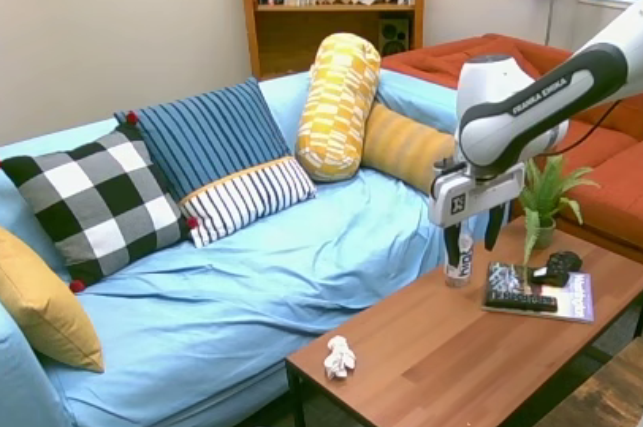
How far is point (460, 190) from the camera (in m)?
1.01
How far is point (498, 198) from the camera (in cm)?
108.1
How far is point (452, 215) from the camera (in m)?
1.02
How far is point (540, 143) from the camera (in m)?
0.89
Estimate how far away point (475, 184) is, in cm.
102.6
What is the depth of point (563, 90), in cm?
76.3
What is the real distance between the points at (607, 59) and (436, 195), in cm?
35.0
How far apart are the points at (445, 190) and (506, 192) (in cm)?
15.0
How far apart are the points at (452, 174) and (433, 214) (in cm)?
7.0
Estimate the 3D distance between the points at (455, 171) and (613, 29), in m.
0.34
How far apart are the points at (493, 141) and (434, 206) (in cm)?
19.5
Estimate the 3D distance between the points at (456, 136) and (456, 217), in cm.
12.9
